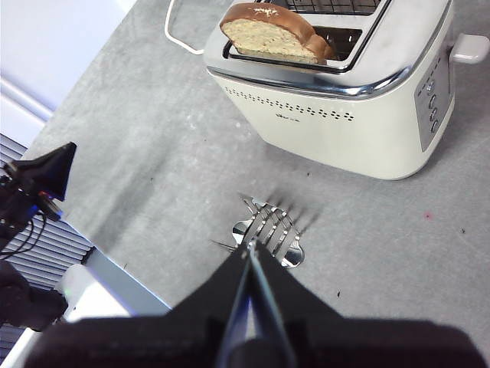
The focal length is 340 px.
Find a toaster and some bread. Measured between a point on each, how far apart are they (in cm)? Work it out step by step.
Toaster: at (368, 111), depth ≈ 30.0 cm
Bread: at (264, 30), depth ≈ 31.8 cm
Gap across the image ≈ 11.9 cm
Depth gap = 31.8 − 30.0 = 1.8 cm
Total distance = √(gap across the image² + depth gap²) = √(11.9² + 1.8²) = 12.0 cm
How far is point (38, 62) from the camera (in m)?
1.312
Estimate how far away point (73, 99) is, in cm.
90.5
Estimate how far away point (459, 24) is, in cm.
47.6
